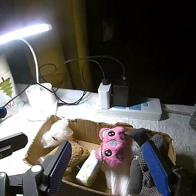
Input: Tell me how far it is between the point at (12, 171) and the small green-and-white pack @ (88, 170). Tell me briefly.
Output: roughly 0.210m
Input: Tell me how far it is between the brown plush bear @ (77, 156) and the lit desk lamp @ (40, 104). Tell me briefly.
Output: roughly 0.250m
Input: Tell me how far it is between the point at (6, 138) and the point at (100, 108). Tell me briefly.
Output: roughly 0.286m
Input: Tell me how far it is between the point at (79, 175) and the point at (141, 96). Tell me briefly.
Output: roughly 0.296m
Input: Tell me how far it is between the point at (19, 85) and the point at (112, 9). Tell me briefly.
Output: roughly 0.484m
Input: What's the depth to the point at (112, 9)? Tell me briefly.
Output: The depth is 0.353m.
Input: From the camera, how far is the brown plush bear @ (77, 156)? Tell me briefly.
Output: About 0.216m from the camera.
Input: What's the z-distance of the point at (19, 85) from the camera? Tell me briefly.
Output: Estimated at 0.529m.
